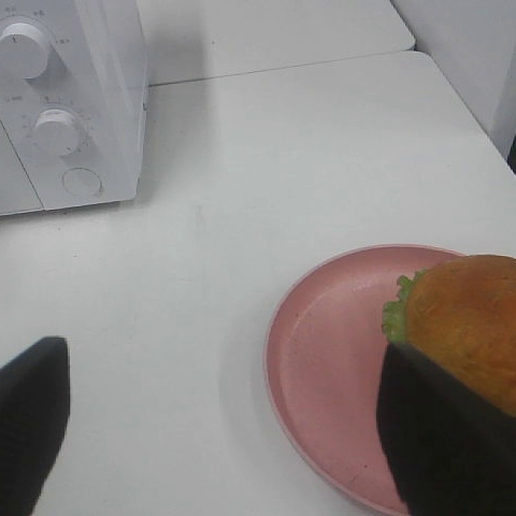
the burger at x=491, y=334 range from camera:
271 millimeters
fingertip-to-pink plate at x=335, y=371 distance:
277 millimeters
